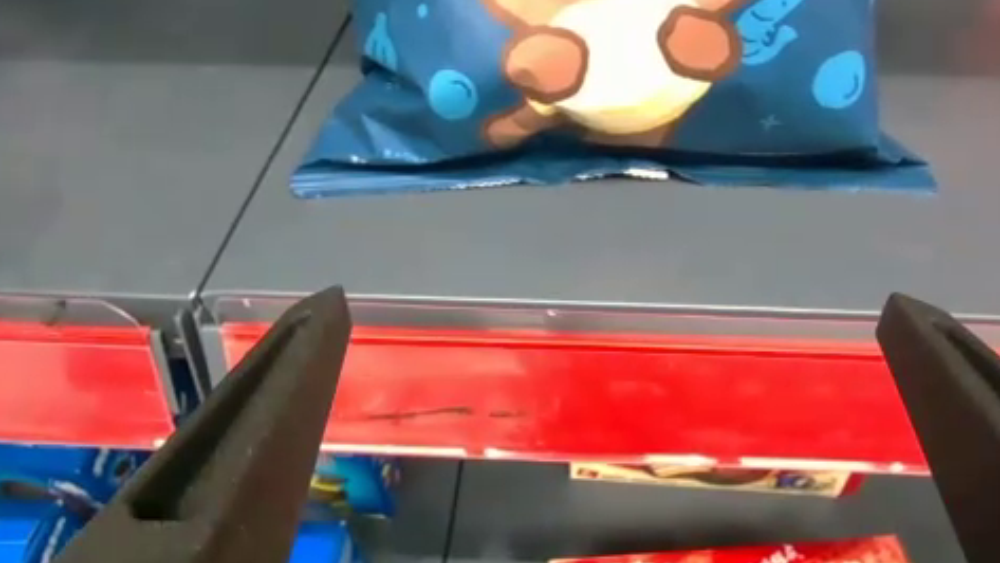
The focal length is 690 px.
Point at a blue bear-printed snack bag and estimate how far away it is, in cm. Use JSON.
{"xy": [565, 66], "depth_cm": 20.0}
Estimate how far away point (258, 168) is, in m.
0.244
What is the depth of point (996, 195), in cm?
23.1
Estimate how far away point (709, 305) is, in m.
0.197
